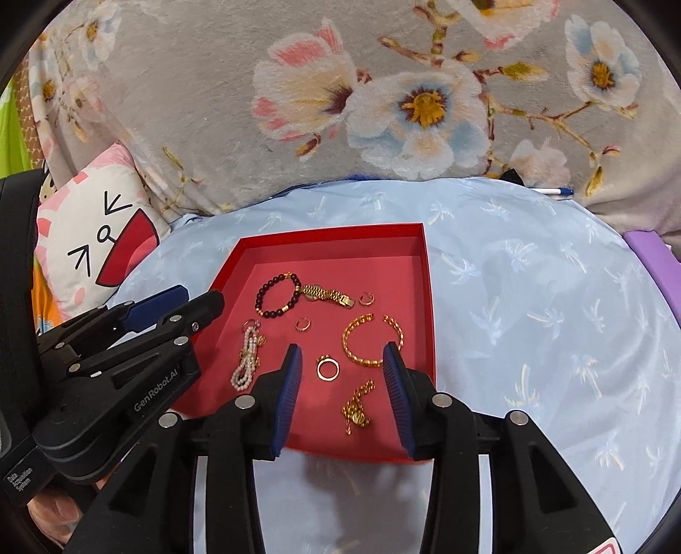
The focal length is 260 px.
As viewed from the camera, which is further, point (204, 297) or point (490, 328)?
point (490, 328)

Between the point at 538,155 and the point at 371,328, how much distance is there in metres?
0.39

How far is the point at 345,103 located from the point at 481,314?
33.5cm

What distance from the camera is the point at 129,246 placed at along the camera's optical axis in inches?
16.74

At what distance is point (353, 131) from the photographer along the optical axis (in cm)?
35.9

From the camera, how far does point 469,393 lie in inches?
7.69

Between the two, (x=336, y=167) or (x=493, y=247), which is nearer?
(x=493, y=247)

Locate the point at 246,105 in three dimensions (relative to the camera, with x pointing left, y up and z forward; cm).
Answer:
(15.2, 28.7, 32.6)

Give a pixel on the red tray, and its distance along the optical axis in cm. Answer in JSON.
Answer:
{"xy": [429, 298], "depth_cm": 22.0}

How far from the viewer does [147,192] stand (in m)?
0.51

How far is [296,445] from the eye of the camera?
19.5 cm

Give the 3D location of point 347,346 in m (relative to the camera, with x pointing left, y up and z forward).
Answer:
(-0.006, -0.058, 0.253)

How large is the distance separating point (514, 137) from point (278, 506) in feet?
1.78

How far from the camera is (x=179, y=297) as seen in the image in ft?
0.54

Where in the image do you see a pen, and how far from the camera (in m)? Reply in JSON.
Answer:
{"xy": [551, 191], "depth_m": 0.332}

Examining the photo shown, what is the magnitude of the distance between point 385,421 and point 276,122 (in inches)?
16.95

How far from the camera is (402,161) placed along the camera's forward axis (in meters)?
0.39

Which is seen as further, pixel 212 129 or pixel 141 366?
pixel 212 129

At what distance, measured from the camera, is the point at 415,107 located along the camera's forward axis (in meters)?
0.30
